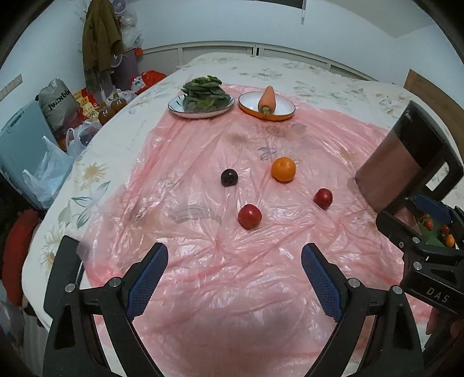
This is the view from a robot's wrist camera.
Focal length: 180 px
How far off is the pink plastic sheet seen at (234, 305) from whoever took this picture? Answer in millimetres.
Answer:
180 mm from the camera.
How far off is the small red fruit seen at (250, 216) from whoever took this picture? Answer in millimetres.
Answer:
247 mm from the camera.
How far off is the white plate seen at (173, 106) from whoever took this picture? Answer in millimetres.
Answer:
450 mm from the camera.
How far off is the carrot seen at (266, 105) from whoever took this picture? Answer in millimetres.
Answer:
414 mm from the camera.
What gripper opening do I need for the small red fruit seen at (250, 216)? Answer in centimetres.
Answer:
Around 3.3 cm, I'd say.
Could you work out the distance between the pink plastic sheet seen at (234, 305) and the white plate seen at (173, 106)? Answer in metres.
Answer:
~0.502 m
